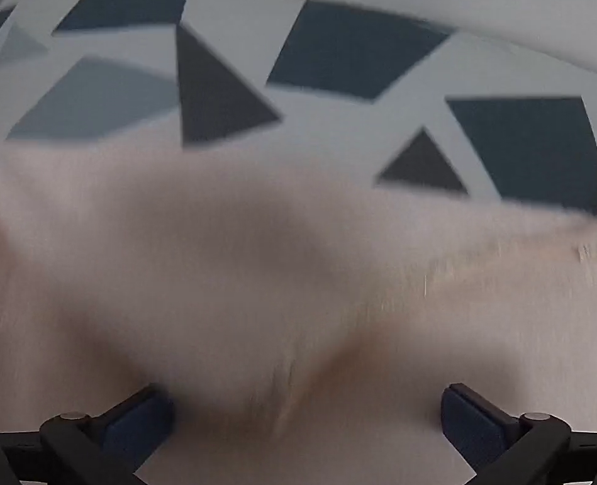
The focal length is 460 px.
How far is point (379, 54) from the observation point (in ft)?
0.934

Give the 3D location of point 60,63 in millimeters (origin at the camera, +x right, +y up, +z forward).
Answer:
(-168, 129, 282)

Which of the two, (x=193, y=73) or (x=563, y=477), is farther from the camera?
(x=193, y=73)

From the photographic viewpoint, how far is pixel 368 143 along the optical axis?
0.239 metres

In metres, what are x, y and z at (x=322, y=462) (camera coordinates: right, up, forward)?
(0.007, -0.066, 0.129)

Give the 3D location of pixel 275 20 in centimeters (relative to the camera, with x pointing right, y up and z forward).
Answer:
(-1.7, 15.7, 30.3)

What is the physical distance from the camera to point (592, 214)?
21.3 cm

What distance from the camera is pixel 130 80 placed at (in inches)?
10.40

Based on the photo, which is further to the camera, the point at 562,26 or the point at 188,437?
the point at 562,26

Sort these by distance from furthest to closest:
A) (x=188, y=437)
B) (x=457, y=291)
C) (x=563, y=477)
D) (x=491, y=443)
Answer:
(x=457, y=291)
(x=188, y=437)
(x=491, y=443)
(x=563, y=477)

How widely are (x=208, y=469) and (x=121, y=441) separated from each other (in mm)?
38

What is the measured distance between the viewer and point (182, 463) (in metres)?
0.127

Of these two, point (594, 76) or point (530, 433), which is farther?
point (594, 76)

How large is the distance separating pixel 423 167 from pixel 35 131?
0.222m

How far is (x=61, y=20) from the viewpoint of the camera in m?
0.312

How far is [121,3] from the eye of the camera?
1.049ft

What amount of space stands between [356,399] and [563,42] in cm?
32.4

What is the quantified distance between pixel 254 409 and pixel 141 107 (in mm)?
189

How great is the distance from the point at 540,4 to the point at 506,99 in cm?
10.5

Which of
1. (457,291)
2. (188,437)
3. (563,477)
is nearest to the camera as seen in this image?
(563,477)

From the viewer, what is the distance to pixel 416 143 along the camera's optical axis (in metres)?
0.240

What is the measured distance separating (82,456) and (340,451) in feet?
0.273

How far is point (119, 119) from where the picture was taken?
0.244m
